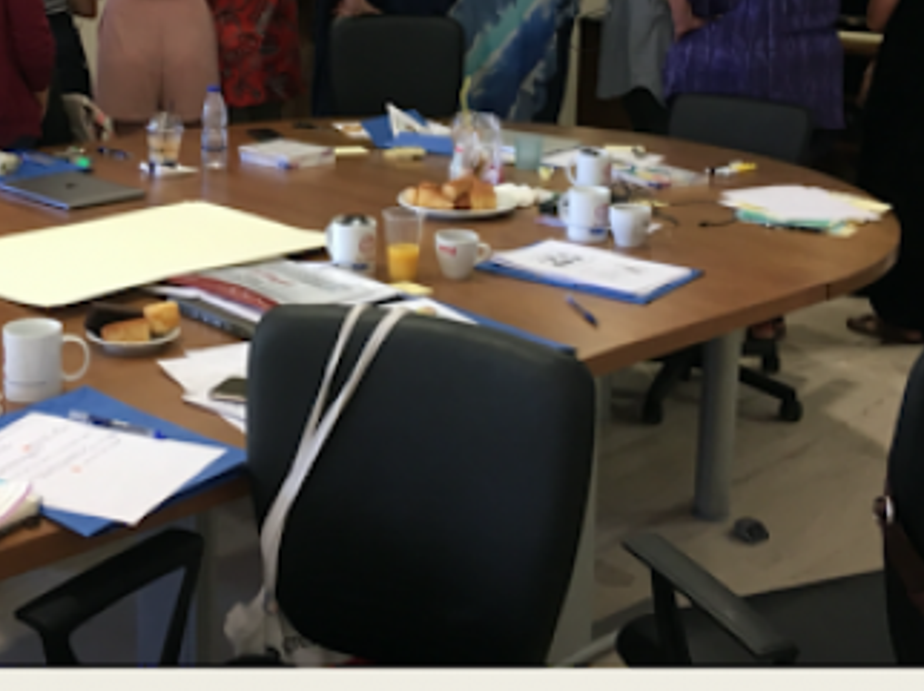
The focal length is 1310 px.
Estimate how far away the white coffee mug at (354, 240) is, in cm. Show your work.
Edge pixels: (357, 213), (357, 272)
True size parallel to the image plane: about 10.4 cm
Apparent size = 272 - 213 = 59 px
Depth = focal length * true size / apparent size = 1310 * 10.4 / 59 = 230.9 cm
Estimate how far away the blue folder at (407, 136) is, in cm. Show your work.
Edge pixels: (363, 127), (451, 137)
True size parallel to the image plane: about 23.9 cm
Apparent size = sqrt((451 - 363)^2 + (137 - 127)^2) = 89 px
Depth = focal length * true size / apparent size = 1310 * 23.9 / 89 = 351.8 cm
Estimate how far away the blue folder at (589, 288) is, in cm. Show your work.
Edge pixels: (478, 268), (698, 276)
True size parallel to the image plane: about 37.8 cm
Apparent size = sqrt((698 - 478)^2 + (276 - 268)^2) = 220 px
Depth = focal length * true size / apparent size = 1310 * 37.8 / 220 = 225.1 cm
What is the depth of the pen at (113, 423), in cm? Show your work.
Edge pixels: (68, 414), (160, 435)
True size parallel to the image plane: about 12.0 cm
Apparent size = sqrt((160 - 68)^2 + (435 - 414)^2) = 94 px
Depth = focal length * true size / apparent size = 1310 * 12.0 / 94 = 167.2 cm
